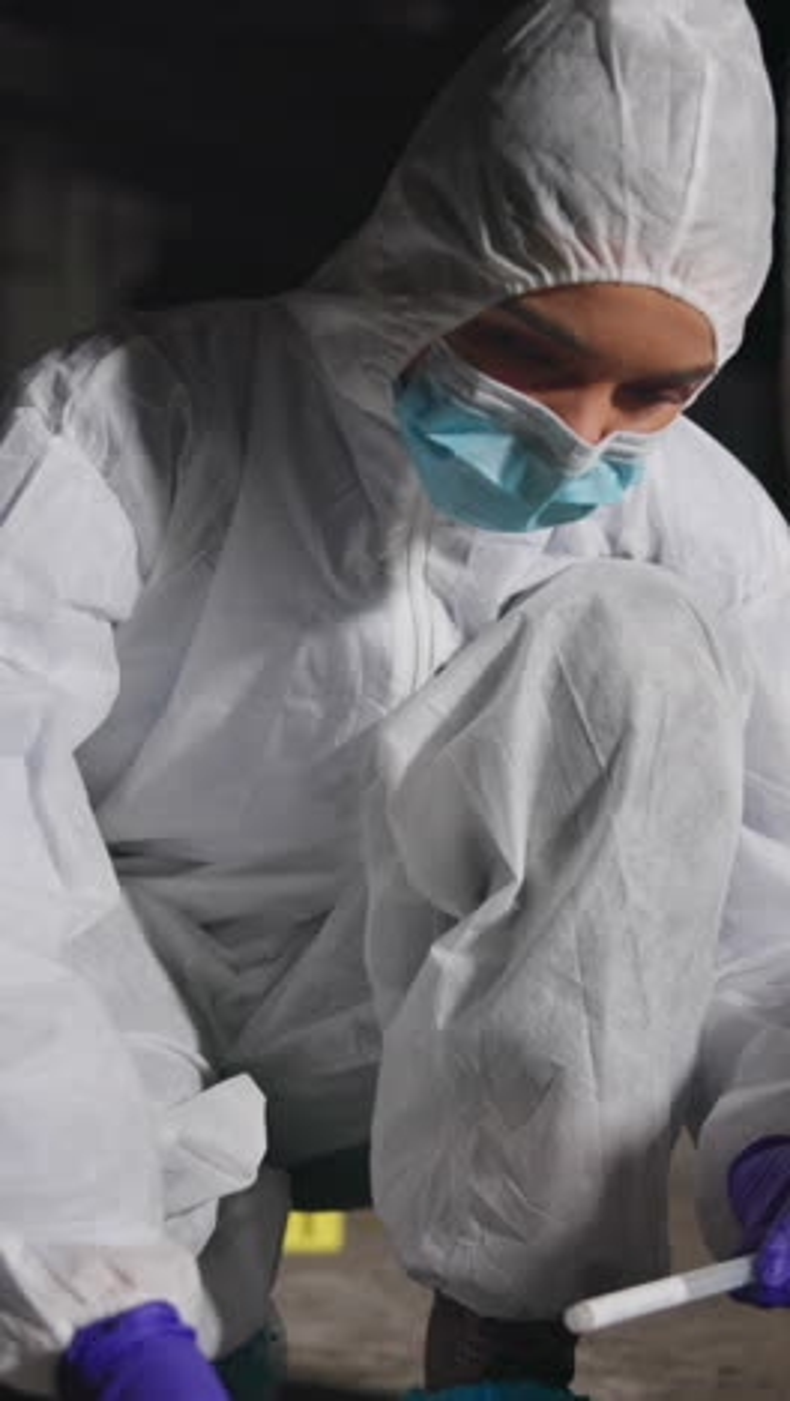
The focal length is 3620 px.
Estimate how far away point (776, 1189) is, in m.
1.93
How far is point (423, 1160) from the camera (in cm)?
198.3
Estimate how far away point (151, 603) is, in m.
2.10
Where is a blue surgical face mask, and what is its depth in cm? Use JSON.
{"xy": [507, 450], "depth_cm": 200.8}
